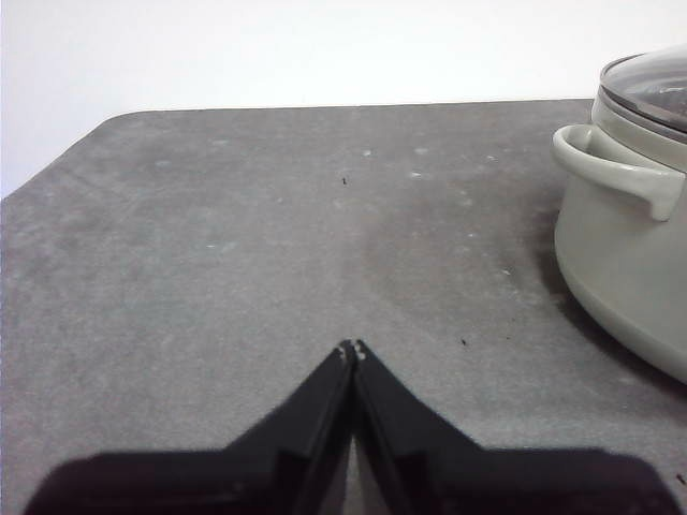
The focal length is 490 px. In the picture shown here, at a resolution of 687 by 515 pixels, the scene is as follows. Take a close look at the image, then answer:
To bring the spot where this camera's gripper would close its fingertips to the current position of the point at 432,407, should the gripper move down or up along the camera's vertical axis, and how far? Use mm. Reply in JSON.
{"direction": "down", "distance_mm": 54}

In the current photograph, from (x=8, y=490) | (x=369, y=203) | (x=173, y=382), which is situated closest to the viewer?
(x=8, y=490)

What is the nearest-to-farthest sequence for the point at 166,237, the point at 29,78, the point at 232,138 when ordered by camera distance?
the point at 166,237 < the point at 232,138 < the point at 29,78

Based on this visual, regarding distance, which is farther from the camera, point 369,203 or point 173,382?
point 369,203

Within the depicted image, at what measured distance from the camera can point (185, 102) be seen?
2.396 feet

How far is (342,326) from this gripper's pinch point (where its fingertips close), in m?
0.187

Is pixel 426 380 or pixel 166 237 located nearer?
pixel 426 380

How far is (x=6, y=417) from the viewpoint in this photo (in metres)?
0.262

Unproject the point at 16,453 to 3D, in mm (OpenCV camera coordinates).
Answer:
(-168, 98, 244)

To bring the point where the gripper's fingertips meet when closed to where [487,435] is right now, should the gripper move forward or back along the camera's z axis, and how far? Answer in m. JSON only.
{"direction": "forward", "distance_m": 0.116}

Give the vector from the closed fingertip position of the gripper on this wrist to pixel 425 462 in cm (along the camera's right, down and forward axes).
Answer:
(0.9, -0.3, -7.6)

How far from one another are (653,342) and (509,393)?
0.077m

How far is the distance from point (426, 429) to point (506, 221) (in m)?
0.377

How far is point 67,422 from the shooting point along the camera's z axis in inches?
10.22

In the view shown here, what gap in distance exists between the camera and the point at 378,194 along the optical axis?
0.484 meters

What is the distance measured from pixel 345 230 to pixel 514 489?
378 mm

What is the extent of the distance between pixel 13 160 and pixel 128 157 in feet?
1.022

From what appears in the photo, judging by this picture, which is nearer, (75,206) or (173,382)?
(173,382)

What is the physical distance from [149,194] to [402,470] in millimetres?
481

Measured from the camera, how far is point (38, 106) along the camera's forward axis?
719 mm

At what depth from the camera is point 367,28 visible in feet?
2.272

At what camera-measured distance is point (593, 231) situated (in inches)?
10.93

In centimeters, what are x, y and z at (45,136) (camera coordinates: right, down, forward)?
(-46.4, -18.4, 74.3)

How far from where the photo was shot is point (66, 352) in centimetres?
30.3

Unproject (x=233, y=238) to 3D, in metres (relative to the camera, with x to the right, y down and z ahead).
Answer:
(-0.101, -0.017, 0.416)

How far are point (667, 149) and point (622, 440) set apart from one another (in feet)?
0.469

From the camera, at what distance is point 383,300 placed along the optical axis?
0.341 metres
